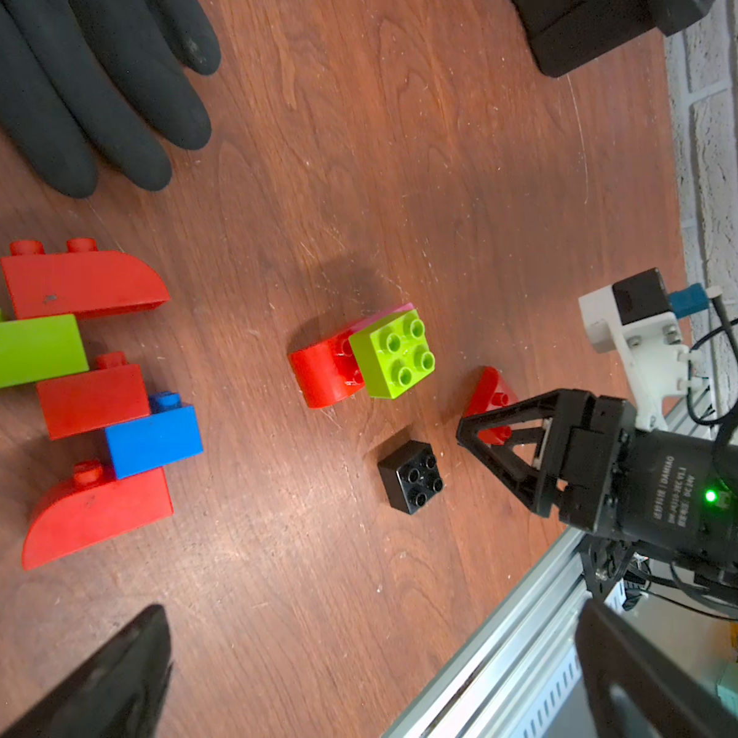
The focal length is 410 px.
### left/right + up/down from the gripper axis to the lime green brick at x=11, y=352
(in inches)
To line the gripper up with the lime green brick at x=11, y=352 in its own frame, it should move 4.7 inches left and 1.4 inches up.

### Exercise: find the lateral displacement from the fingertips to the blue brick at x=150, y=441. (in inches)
Measured left/right from the fingertips, the blue brick at x=150, y=441 sits 3.4 inches left.

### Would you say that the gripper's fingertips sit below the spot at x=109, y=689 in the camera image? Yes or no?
No.

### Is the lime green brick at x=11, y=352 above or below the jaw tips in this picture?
The lime green brick at x=11, y=352 appears above the jaw tips in the picture.

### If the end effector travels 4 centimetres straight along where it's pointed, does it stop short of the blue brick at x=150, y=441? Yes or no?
yes

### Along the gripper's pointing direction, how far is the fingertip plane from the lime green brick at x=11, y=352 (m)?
For the fingertips to be even with the lime green brick at x=11, y=352, the arm must advance 0.061 metres.

